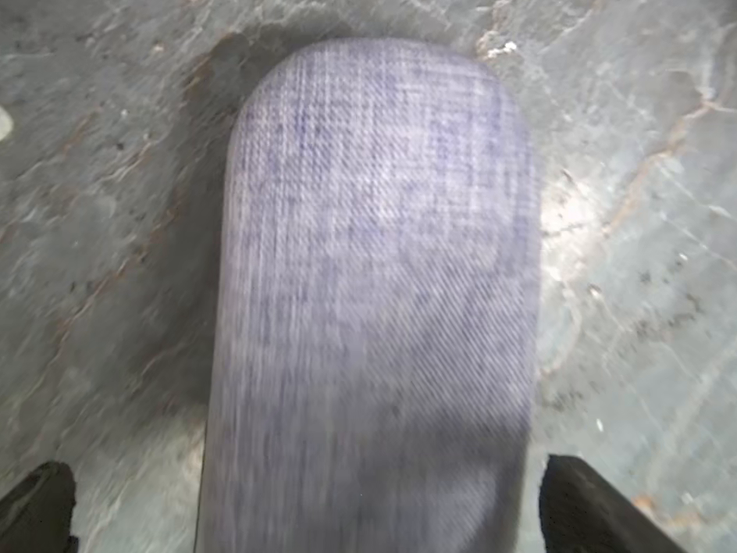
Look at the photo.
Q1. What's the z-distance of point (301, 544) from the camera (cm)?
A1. About 8.7cm

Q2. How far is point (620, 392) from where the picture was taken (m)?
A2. About 0.142m

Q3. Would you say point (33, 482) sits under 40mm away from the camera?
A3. No

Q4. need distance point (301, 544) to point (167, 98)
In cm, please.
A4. About 8.2cm

